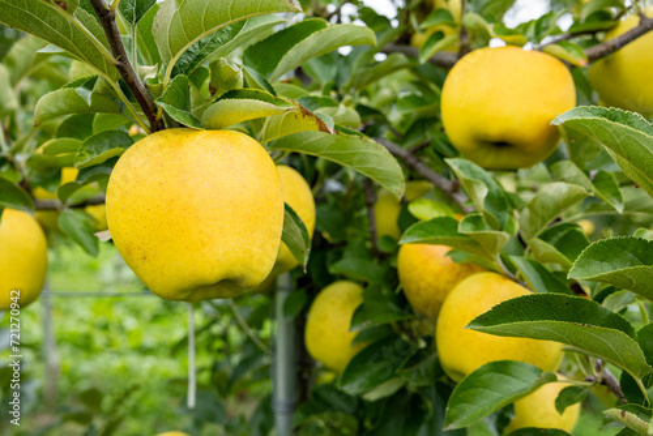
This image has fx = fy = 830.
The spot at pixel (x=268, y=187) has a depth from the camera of 41 centimetres.
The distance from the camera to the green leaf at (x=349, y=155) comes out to 47 centimetres.
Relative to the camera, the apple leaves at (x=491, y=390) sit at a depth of 46 centimetres.
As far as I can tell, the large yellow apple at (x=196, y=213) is 39 centimetres from the camera.
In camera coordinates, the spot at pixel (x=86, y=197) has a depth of 60 centimetres.
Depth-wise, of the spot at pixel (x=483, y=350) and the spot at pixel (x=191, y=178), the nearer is the spot at pixel (x=191, y=178).
